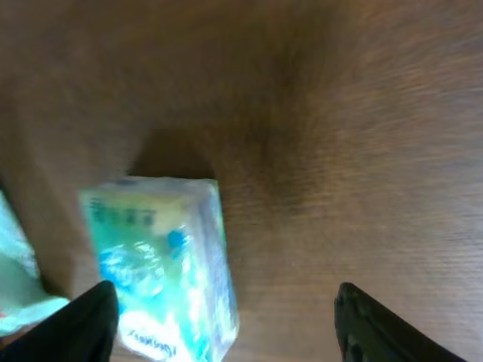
To reach the translucent teal packet at pixel (154,219), the hand has to go left.
Aligning the fingers with the translucent teal packet at pixel (154,219), as seen in the wrist camera, takes a vertical move of 13 mm up.
Depth-wise, along the approach, the translucent teal packet at pixel (154,219) lies in front of the fingers by 22 mm.
